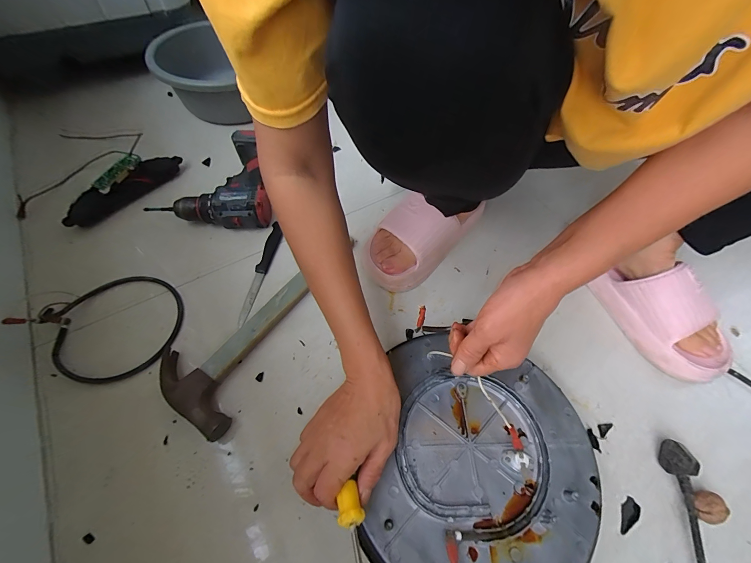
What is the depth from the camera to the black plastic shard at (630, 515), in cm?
34.4
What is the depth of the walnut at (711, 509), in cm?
34.4
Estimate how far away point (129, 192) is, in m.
0.523
